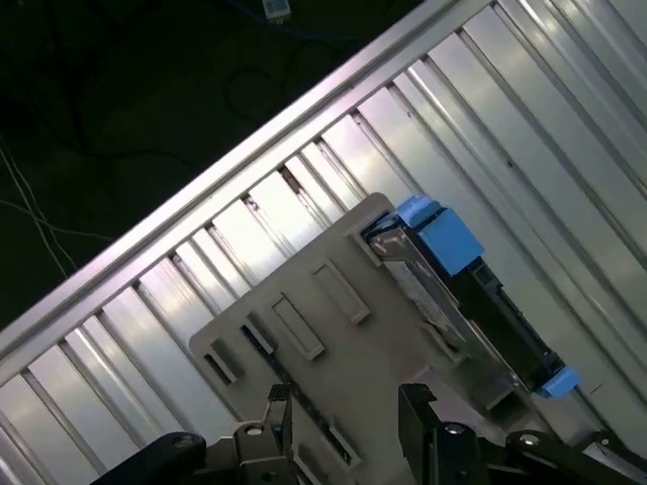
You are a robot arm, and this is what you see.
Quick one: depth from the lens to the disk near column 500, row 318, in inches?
7.4 inches
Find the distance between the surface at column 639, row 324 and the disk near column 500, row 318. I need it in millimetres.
248 millimetres
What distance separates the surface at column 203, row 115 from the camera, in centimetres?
116.7 centimetres
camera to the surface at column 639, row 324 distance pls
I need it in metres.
0.344 metres
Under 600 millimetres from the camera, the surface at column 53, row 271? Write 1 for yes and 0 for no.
0
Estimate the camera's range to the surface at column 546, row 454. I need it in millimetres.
101 millimetres
